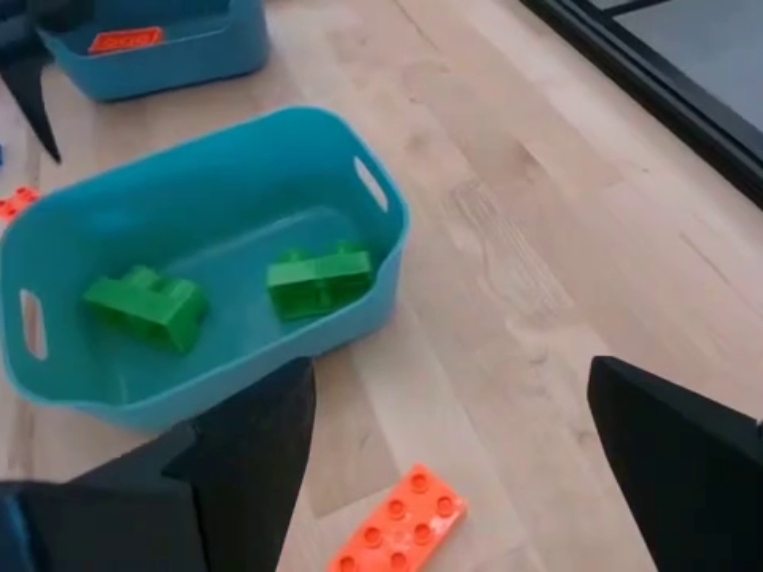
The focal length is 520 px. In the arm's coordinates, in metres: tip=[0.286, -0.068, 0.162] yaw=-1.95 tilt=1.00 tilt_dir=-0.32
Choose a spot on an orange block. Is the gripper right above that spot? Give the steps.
Orange block: at (391, 545)
Going straight down, the gripper lands at: (456, 542)
Error right in the image ≈ -0.029 m
Error up in the image ≈ -0.005 m
Image right, in the arm's axes = (cos(yaw), sin(yaw)) = (cos(-1.95), sin(-1.95)) = (-0.370, -0.929)
Image up, in the arm's axes = (-sin(yaw), cos(yaw)) = (0.929, -0.370)
Move = error right × image right + error up × image up = -0.029 × (-0.370, -0.929) + (-0.005) × (0.929, -0.370) = (0.006, 0.029) m
Goal = tip + move = (0.286, -0.068) + (0.006, 0.029) = (0.292, -0.039) m
Length of the move = √(0.006² + 0.029²) = 0.030 m
Lined up (within 0.02 m)? 0.030 ≥ 0.02, so no
